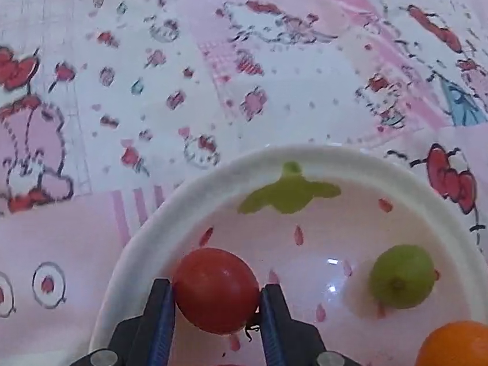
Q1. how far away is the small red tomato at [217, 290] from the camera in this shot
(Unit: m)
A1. approx. 0.114 metres

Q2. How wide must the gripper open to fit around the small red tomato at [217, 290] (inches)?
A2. approx. 1.2 inches

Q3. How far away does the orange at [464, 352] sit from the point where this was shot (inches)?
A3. approx. 4.0 inches

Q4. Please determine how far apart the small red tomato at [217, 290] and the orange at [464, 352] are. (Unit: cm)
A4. approx. 9.8 centimetres

